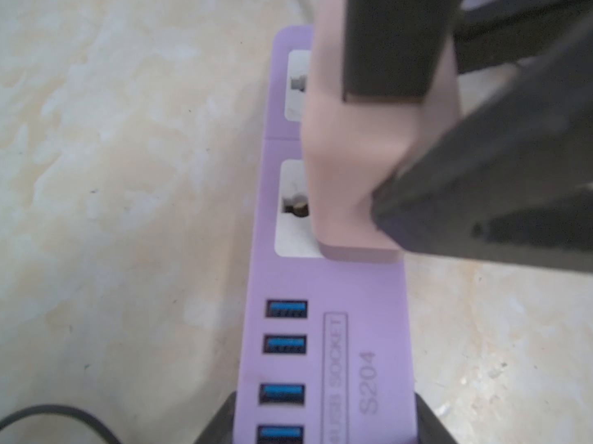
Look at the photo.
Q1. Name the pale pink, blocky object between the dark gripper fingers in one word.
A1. Plug

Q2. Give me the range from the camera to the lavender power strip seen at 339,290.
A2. Depth: 77 mm.

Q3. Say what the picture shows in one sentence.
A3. A dark gripper holds a pale pink plug at a lavender power strip on a marbled surface.

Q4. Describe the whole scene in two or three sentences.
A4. A lavender power strip with white outlet panels and four blue USB ports lies on a pale, marbled surface. Dark gripper fingers hold a pale pink plug over one of its outlets. Part of a dark cable shows in the bottom left corner.

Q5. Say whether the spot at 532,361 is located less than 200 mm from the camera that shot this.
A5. yes

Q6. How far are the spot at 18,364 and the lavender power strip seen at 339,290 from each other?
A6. 115 mm or so.

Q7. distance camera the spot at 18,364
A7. 99 mm from the camera.

